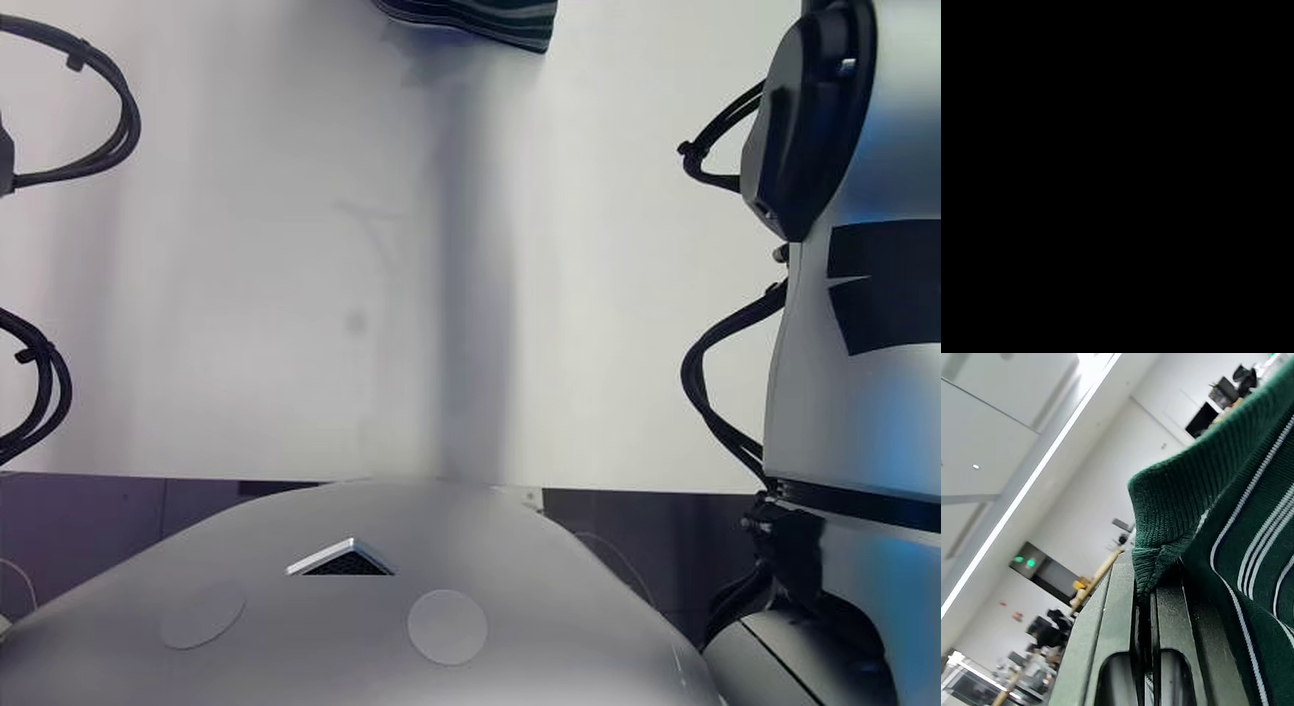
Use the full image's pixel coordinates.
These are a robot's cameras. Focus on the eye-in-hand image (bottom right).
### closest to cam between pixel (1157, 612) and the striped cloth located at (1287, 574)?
pixel (1157, 612)

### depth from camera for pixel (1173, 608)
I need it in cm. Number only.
6

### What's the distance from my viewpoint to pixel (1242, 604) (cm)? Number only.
7

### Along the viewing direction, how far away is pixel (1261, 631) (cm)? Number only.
7

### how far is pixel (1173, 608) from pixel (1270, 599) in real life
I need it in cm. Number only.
9

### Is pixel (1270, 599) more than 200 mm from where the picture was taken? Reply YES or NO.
NO

